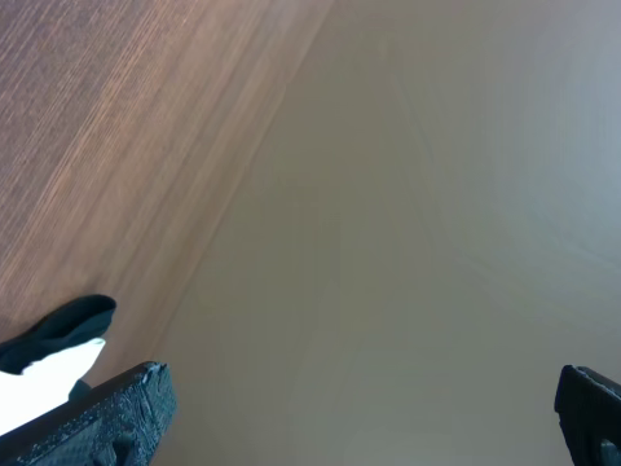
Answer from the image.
1. left or right of the gripper, the white garment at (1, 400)?
left
2. How far is the white garment in front of your fingers, counting only the direction they point in cm? Leave out the unit.
9.8
3. wrist camera vertical offset from the tool axis to the white garment
Measure in cm. Leave out the unit. Use signs: + is down.
+11.0
